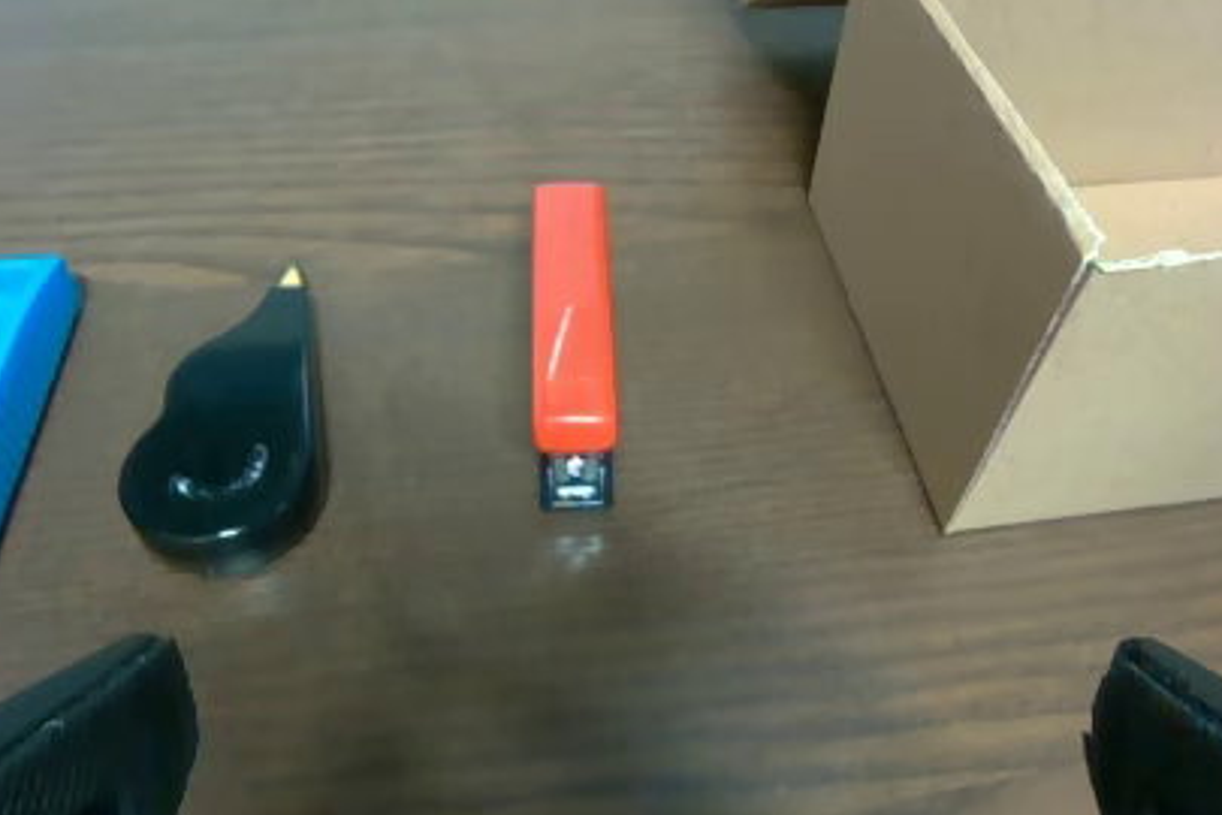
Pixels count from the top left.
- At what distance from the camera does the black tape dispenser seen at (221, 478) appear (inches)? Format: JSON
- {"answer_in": 9.1}
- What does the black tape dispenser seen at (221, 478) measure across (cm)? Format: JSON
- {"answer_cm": 4.8}
